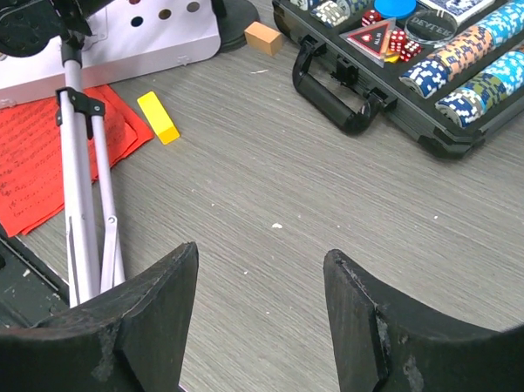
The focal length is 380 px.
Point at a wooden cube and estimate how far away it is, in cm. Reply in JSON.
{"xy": [265, 38], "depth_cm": 53.1}
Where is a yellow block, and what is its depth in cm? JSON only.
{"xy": [157, 117], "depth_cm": 49.3}
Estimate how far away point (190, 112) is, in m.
0.520
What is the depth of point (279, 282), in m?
0.397
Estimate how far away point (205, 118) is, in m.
0.511
